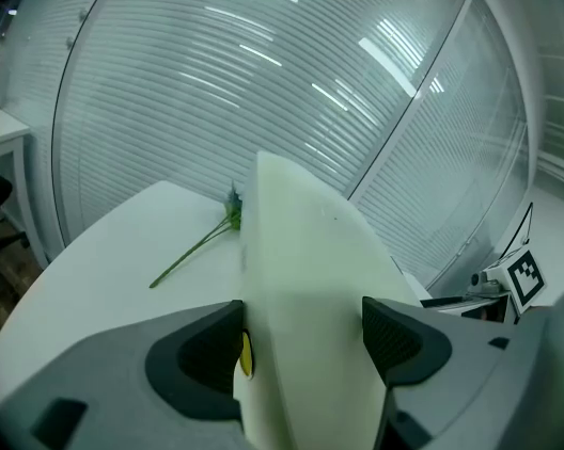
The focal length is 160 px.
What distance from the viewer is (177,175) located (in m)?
0.40

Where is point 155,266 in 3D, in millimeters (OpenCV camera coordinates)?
(-179, 58, 196)

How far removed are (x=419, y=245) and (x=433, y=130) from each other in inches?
21.65

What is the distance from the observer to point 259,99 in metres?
0.33

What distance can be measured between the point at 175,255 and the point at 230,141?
0.30m

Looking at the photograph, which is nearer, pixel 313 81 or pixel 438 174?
pixel 313 81

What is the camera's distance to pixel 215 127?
1.153 ft

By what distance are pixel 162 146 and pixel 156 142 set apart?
0.02m

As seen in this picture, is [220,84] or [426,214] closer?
[220,84]

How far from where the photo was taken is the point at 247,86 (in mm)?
311

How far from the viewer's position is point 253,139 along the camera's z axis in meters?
0.38

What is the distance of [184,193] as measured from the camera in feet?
1.21

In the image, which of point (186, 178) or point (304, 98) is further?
point (186, 178)

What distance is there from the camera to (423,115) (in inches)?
13.84

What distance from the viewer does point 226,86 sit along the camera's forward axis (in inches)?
11.99

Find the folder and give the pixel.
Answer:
(299,270)

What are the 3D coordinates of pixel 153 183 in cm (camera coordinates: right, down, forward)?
(-37.2, -11.5, 39.5)

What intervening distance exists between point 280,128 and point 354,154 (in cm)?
22.6
